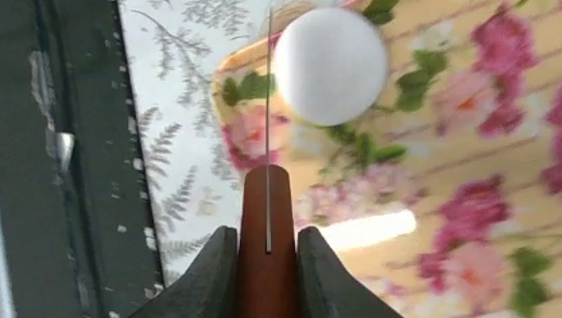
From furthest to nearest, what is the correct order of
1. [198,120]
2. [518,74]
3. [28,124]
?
[28,124] → [198,120] → [518,74]

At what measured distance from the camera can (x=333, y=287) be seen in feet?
0.328

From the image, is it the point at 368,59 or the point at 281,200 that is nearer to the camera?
the point at 281,200

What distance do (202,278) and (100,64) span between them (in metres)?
0.314

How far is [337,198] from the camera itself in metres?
0.327

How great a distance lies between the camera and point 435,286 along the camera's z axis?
307 mm

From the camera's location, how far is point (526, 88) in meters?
0.297

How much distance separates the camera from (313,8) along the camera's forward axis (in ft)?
1.119

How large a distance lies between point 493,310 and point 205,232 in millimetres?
169

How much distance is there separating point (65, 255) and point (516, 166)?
0.936 ft

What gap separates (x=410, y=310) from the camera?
1.023 feet

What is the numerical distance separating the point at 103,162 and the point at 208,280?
11.74 inches

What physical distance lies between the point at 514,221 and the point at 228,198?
0.526 feet

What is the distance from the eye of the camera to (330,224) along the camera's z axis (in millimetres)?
328

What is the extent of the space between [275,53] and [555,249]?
18.1 centimetres

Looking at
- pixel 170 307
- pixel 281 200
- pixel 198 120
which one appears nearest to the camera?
pixel 170 307

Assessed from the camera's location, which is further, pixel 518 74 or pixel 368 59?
pixel 368 59

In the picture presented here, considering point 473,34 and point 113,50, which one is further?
point 113,50

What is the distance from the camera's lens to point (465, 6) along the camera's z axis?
31.0cm

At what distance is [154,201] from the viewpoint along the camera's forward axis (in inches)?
14.53

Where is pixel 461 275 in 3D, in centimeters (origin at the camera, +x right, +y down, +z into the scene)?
(9.4, 6.1, 30.3)

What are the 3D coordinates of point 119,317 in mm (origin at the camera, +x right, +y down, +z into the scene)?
(-105, 103, 373)

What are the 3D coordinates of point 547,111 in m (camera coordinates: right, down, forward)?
(0.133, -0.024, 0.293)
